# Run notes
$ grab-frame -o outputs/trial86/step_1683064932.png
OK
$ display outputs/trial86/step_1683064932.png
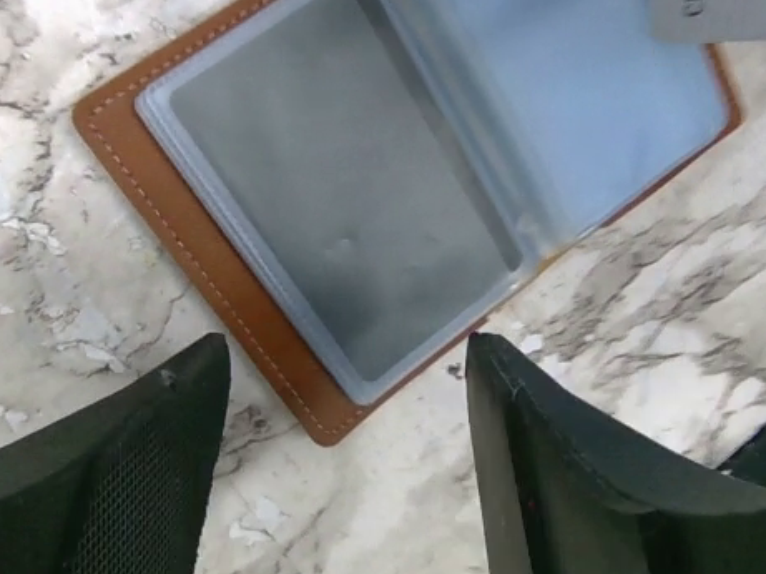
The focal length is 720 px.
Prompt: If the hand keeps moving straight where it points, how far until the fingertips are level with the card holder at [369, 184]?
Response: 4.4 cm

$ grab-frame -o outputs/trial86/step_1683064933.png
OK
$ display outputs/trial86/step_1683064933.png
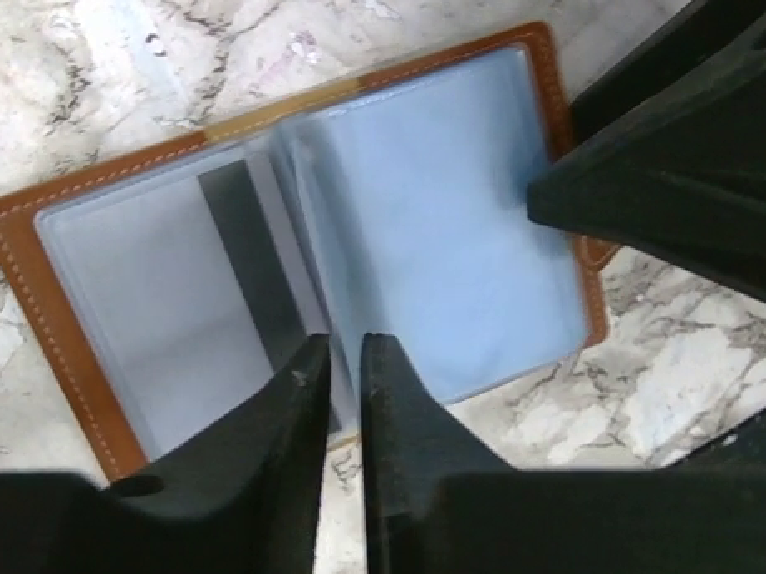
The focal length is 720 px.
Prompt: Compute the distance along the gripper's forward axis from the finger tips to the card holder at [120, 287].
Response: 3.6 cm

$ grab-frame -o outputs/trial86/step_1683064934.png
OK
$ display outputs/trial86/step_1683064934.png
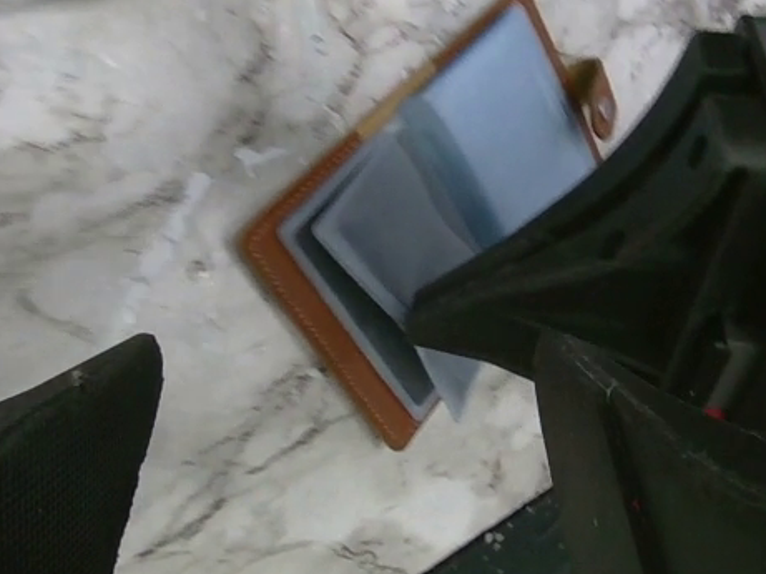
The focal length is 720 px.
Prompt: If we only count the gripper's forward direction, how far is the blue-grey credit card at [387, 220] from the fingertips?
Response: 9.2 cm

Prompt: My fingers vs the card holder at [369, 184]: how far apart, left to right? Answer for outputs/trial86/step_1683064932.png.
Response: Right by 0.5 cm

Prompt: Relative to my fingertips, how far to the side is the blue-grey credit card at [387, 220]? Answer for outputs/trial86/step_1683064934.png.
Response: Right by 1.0 cm

